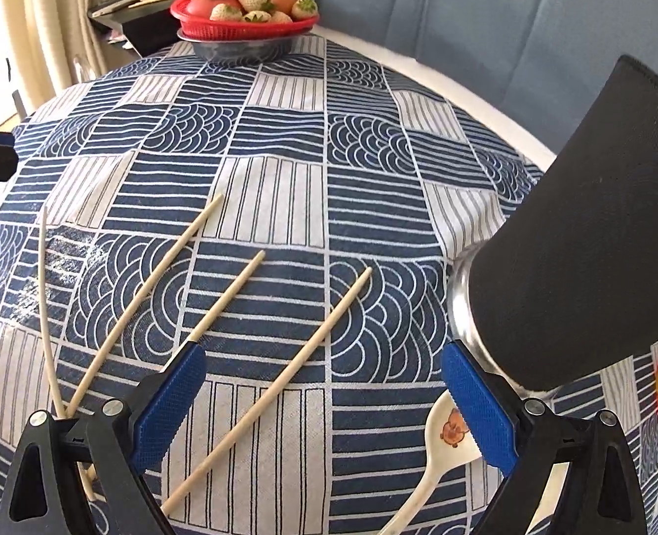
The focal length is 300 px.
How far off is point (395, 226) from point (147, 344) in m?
0.158

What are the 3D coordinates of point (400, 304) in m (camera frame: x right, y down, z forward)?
(0.038, 0.020, 0.159)

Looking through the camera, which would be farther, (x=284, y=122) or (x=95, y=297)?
(x=284, y=122)

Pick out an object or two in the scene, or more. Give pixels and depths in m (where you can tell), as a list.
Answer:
- white spoon [425, 480]: 0.106 m
- black utensil holder [583, 248]

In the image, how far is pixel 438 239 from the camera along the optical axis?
187mm

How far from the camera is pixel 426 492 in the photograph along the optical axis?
10.1 centimetres

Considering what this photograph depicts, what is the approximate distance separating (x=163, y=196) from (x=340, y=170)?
0.123 metres

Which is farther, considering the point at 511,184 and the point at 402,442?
the point at 511,184

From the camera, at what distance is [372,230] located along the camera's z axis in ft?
0.602

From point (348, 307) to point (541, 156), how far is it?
1.081 feet

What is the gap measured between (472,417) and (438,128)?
27.1 centimetres

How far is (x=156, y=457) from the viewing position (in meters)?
0.062

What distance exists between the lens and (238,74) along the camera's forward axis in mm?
263

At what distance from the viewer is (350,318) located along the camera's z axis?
152mm

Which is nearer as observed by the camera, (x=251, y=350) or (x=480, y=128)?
(x=251, y=350)

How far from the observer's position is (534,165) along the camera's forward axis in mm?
275

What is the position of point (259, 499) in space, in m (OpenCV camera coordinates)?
(-0.029, 0.100, 0.100)

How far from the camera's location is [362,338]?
0.146 meters
